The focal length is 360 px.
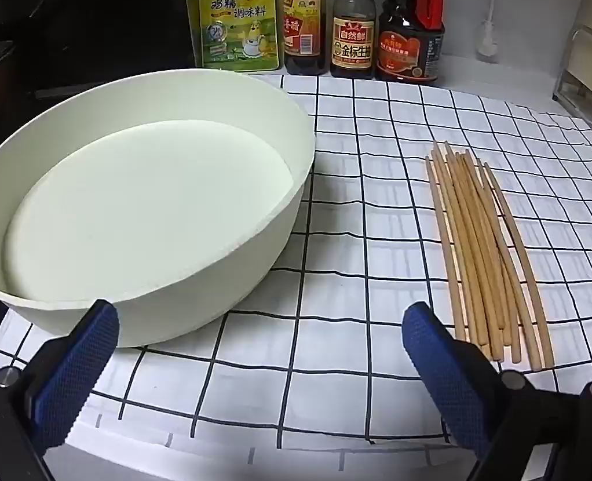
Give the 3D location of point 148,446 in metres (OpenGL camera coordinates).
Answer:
(-0.079, -0.119, -0.163)

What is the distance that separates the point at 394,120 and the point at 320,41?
17.6cm

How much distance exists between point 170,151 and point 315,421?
0.875 feet

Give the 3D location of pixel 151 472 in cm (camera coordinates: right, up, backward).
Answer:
(-7.5, -13.2, -15.5)

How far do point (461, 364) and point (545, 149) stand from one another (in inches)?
17.49

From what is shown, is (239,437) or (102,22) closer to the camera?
(239,437)

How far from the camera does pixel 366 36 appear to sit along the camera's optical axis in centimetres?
43.7

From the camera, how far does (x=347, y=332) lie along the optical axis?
0.22 m

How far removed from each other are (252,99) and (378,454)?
299mm

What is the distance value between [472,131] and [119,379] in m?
0.45

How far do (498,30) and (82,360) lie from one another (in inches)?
26.78

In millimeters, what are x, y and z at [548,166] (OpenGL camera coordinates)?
(321, 82, -357)

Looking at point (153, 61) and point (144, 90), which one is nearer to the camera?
point (144, 90)

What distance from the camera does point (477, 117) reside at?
41.0 centimetres

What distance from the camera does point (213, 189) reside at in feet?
0.93

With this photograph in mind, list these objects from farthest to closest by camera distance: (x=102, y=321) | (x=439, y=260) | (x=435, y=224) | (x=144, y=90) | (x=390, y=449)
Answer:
(x=144, y=90) → (x=435, y=224) → (x=439, y=260) → (x=390, y=449) → (x=102, y=321)

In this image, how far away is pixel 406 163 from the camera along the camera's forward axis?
13.72 inches

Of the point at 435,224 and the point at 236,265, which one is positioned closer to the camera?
the point at 236,265

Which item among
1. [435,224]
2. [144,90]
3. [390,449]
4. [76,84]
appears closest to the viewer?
[390,449]

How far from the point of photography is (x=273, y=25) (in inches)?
18.87

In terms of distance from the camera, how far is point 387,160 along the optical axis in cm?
35.0

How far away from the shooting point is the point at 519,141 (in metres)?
0.39

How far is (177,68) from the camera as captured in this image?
48.9 centimetres
